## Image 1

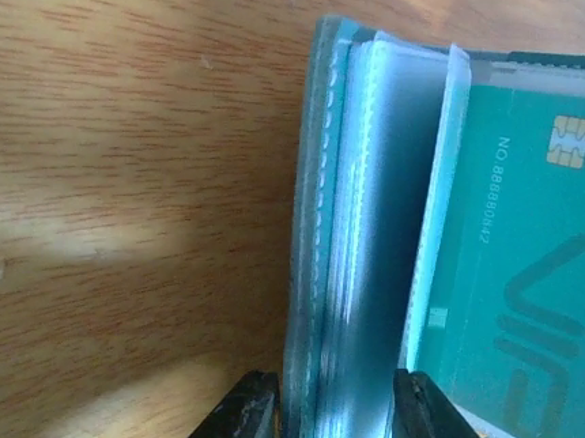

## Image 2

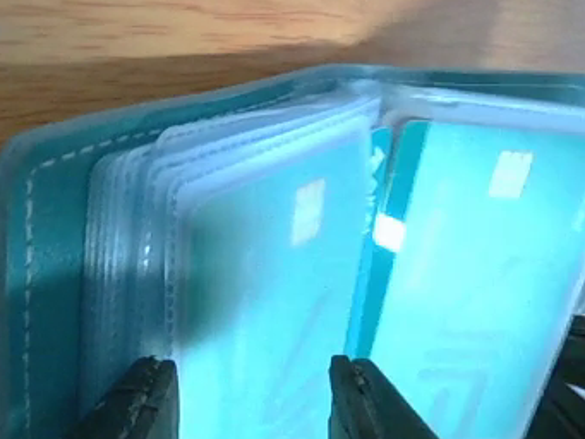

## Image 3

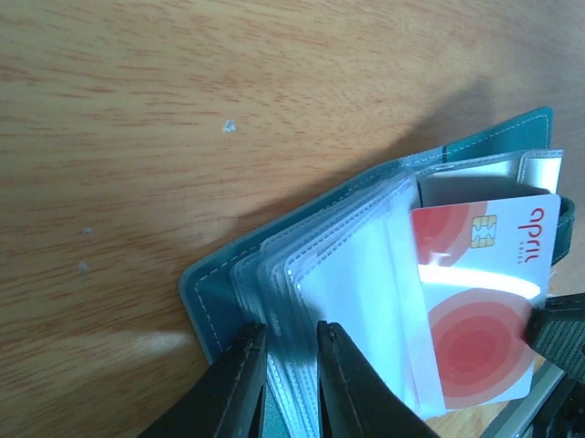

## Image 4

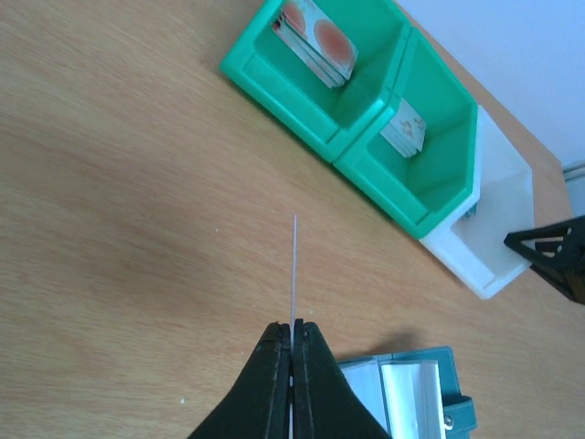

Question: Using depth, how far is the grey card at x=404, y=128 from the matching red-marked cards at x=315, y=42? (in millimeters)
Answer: I'd say 140 mm.

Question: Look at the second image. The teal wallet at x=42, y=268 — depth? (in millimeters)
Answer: Close to 83 mm.

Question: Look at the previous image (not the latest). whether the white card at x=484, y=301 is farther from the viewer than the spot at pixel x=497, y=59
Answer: No.

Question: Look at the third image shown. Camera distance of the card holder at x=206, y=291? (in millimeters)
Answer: The camera is 86 mm from the card holder at x=206, y=291.

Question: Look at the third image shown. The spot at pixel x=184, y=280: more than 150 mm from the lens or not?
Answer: No.

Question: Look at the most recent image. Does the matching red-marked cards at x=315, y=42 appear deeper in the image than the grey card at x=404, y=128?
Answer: No.

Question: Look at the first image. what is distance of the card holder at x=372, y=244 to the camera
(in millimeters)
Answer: 95 mm.

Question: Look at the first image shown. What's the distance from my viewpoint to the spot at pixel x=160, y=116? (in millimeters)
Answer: That's 89 mm.

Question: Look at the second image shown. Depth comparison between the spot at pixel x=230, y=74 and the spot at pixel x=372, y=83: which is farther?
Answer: My answer is the spot at pixel x=372, y=83.

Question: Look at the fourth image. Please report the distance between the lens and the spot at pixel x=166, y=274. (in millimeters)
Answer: The depth is 228 mm.

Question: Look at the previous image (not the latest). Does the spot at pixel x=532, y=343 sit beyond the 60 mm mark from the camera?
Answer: Yes.

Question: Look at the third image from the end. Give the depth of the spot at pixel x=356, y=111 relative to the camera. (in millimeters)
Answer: The spot at pixel x=356, y=111 sits about 117 mm away.

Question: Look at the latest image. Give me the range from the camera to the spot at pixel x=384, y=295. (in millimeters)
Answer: Roughly 339 mm from the viewpoint.

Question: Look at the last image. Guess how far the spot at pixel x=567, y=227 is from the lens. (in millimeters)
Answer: It's about 345 mm away.

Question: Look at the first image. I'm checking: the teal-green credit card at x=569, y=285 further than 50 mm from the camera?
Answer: Yes.

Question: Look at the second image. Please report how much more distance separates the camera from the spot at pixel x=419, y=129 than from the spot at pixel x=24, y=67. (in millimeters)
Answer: About 55 mm.

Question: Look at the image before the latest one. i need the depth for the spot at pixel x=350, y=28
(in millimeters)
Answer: Roughly 105 mm from the viewpoint.

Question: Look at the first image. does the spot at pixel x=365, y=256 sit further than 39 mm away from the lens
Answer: Yes.

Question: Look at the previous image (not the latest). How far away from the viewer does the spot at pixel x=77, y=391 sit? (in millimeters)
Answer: Approximately 74 mm.

